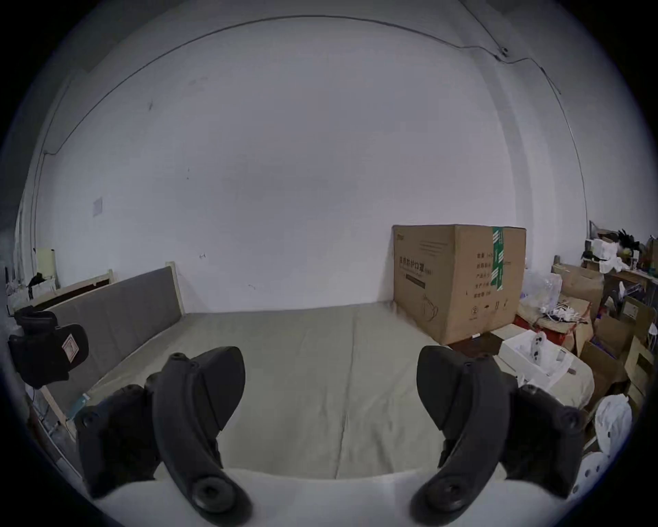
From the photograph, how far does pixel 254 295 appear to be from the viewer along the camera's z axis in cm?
118.3

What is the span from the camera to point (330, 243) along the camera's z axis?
1175 millimetres

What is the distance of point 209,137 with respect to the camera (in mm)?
972

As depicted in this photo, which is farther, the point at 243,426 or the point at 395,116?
the point at 395,116

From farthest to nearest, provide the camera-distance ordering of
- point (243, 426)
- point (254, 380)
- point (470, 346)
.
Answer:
point (470, 346)
point (254, 380)
point (243, 426)

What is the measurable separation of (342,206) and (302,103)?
766 mm

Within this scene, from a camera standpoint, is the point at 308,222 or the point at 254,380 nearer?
the point at 254,380

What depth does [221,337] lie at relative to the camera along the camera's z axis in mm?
839

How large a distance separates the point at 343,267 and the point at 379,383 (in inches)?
30.14

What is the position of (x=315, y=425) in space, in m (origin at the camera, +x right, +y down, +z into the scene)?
(-0.034, 0.415, 0.388)

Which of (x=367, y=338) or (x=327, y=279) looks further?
(x=327, y=279)

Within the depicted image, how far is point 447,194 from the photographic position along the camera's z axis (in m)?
1.178

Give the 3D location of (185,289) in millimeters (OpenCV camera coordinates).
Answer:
(-1011, 182, 1132)

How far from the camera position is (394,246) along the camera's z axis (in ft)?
3.938

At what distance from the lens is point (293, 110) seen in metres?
0.994

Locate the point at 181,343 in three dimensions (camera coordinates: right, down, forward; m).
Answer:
(-0.737, 0.399, 0.741)

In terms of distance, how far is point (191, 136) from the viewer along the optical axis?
0.949 metres

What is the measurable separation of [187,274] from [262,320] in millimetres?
652

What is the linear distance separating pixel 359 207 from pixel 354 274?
0.420m

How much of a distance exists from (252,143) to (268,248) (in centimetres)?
69.2

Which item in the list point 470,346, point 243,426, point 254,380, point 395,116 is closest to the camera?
point 243,426

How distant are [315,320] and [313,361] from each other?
37.2cm

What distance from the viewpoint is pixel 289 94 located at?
0.963m
